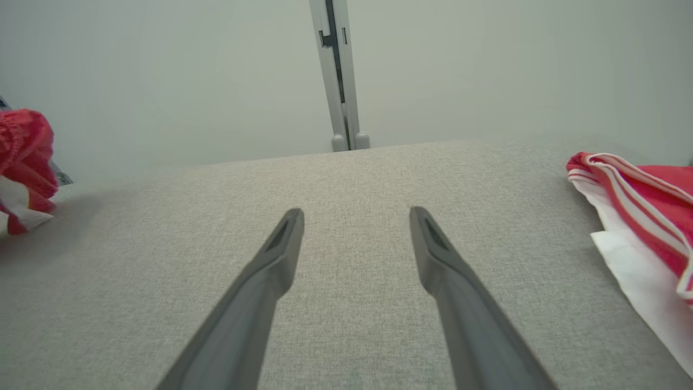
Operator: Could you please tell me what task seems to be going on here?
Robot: The gripper seems to be getting ready to handle the cloth items on the table.
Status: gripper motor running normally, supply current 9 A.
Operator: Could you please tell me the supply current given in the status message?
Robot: 9 A
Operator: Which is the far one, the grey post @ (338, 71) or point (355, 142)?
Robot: point (355, 142)
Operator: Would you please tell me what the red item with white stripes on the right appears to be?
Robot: It appears to be a piece of folded fabric, perhaps a garment or a towel.
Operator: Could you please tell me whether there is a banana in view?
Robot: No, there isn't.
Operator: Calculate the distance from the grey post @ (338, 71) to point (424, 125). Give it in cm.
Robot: 28
